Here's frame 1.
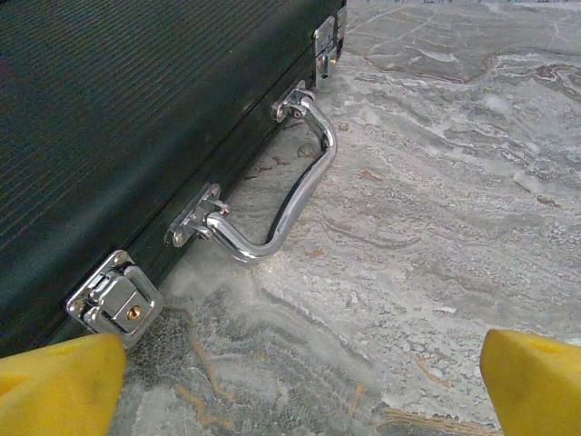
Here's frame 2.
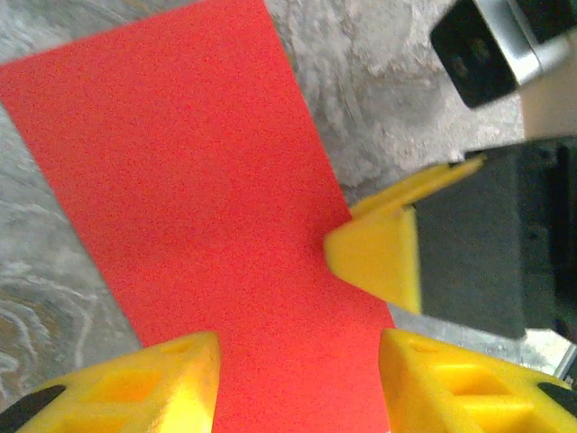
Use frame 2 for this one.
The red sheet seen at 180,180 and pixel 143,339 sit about 2.5 in from each other.
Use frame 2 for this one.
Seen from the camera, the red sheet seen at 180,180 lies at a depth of 5.4 in.
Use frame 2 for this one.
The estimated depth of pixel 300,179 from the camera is 5.8 in.
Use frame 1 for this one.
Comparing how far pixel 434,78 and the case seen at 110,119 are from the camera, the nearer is the case seen at 110,119.
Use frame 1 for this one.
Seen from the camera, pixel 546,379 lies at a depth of 2.8 in.
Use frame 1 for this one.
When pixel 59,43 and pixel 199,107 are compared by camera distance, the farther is pixel 59,43.
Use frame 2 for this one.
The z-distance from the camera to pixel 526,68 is 4.9 in.
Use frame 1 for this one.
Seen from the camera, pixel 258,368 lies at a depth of 5.9 in.
